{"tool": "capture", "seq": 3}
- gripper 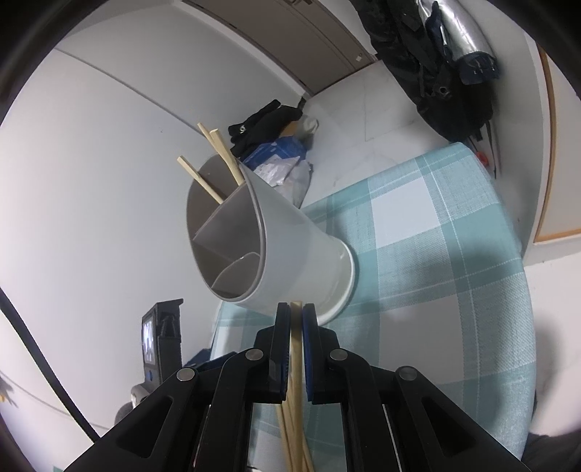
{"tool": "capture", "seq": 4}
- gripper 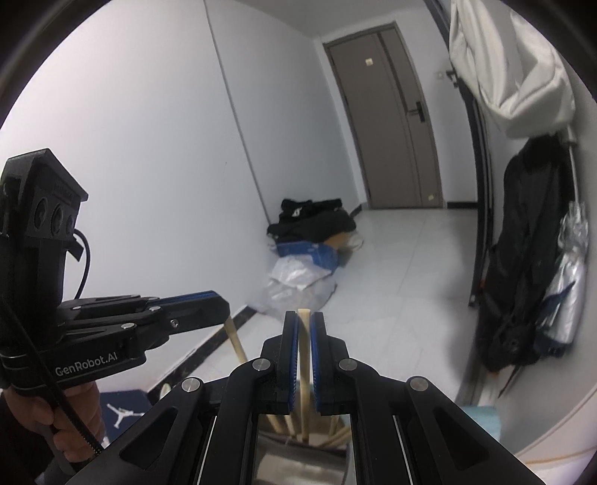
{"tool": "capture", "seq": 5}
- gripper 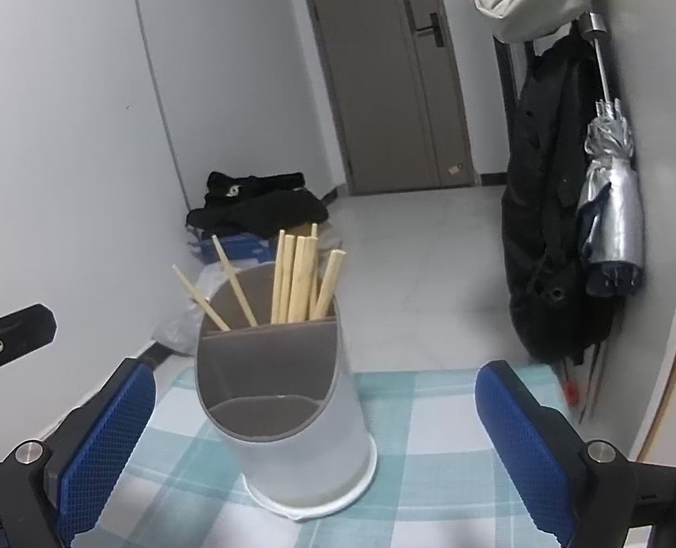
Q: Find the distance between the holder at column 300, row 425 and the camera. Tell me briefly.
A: Estimated at 248 mm.
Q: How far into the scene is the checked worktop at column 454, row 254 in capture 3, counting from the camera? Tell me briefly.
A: Its depth is about 163 mm.
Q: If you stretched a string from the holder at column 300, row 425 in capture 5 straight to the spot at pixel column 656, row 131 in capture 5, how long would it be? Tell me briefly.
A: Around 424 mm, point to point.
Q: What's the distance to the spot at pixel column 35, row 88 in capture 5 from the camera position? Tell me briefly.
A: Roughly 845 mm.
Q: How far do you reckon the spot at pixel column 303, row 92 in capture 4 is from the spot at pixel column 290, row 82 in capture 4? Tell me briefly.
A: Around 175 mm, point to point.
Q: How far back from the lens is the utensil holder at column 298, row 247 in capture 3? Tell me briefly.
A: It's roughly 180 mm from the lens.
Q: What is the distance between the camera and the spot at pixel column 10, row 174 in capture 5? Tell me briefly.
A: Depth: 813 mm.
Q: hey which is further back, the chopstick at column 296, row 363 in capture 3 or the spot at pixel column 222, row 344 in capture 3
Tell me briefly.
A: Looks like the spot at pixel column 222, row 344 in capture 3.
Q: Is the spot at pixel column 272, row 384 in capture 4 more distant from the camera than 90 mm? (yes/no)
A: no
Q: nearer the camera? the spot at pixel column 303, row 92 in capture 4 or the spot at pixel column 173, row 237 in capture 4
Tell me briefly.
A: The spot at pixel column 173, row 237 in capture 4 is closest.
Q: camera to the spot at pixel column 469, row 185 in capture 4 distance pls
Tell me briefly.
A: Its depth is about 1727 mm.
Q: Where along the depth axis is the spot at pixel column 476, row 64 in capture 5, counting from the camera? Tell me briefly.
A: Maybe 2111 mm.
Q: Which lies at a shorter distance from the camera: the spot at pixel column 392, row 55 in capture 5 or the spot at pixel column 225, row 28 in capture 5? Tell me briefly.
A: That's the spot at pixel column 225, row 28 in capture 5.
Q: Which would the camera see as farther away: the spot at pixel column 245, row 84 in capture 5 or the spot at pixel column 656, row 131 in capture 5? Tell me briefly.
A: Looks like the spot at pixel column 245, row 84 in capture 5.
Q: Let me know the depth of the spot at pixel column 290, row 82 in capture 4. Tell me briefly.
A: 1454 mm, roughly.
